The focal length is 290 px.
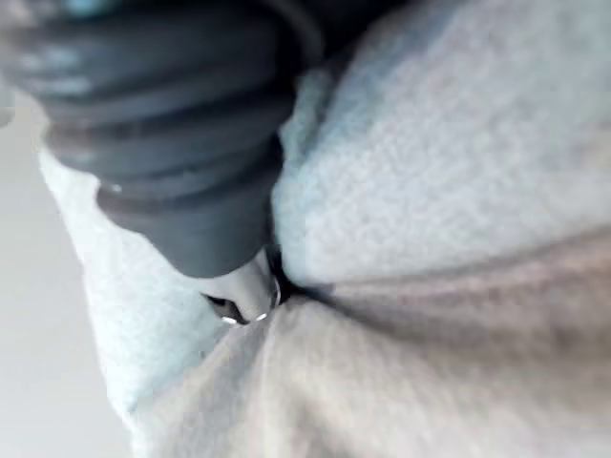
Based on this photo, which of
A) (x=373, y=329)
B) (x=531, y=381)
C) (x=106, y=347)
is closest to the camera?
(x=531, y=381)

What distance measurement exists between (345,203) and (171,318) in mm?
70

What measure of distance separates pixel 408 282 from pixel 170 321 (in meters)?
0.076

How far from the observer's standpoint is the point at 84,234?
0.282ft

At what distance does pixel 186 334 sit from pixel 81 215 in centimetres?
4.9

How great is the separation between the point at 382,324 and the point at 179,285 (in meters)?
0.063

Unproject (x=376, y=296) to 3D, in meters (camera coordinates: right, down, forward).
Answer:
(0.018, 0.013, 0.066)

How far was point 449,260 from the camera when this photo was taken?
2.11 inches

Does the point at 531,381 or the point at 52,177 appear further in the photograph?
the point at 52,177

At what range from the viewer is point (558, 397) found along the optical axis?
3.8cm

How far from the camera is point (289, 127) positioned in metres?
0.064

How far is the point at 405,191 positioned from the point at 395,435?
0.043 m

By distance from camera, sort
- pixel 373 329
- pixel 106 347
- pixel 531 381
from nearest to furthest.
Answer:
pixel 531 381 < pixel 373 329 < pixel 106 347

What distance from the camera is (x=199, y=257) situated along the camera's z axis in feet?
0.224

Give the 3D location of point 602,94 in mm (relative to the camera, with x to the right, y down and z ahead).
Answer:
(37, -17, 33)

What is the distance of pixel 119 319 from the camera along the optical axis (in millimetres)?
95

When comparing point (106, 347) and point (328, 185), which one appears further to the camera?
point (106, 347)

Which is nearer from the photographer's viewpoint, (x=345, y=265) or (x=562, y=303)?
(x=562, y=303)

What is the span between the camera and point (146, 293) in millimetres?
91

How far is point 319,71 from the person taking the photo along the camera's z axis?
5.7 cm

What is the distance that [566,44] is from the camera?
0.116 ft

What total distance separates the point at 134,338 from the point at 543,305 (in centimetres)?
10.9

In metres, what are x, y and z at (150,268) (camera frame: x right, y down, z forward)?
(-0.045, 0.009, 0.088)
